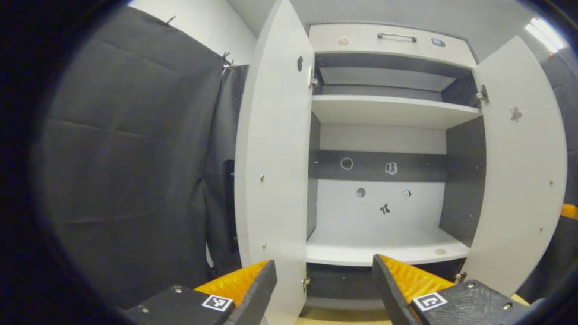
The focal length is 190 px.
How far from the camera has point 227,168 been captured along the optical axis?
100.2 centimetres

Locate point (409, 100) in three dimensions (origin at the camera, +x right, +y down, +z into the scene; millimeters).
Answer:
(299, -185, 387)

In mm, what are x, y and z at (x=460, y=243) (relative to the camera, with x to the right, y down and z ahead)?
(522, 296, 355)

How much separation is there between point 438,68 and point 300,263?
0.74 meters

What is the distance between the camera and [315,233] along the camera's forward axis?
0.64 m

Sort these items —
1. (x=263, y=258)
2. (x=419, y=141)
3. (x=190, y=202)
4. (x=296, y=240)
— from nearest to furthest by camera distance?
(x=263, y=258)
(x=296, y=240)
(x=419, y=141)
(x=190, y=202)

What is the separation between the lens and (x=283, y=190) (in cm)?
30.4

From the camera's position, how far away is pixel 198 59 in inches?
36.08

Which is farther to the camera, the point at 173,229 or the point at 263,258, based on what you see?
the point at 173,229

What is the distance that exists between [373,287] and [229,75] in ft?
4.89

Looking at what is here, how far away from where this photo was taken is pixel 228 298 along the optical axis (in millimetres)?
79

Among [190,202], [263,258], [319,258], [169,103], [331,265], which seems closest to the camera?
[263,258]

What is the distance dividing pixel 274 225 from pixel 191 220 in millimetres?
811

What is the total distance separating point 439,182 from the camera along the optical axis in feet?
1.83

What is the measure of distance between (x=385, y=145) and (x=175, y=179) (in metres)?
0.96

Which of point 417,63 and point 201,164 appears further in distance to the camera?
point 201,164

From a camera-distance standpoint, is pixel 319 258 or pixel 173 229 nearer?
pixel 319 258

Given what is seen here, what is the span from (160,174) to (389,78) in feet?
3.47

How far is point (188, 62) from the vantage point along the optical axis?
84.7cm

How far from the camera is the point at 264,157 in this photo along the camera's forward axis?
0.24m

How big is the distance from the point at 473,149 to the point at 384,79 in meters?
0.41

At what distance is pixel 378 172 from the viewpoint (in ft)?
2.12

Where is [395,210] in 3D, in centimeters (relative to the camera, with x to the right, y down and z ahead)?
(39.8, 20.8, 61.9)
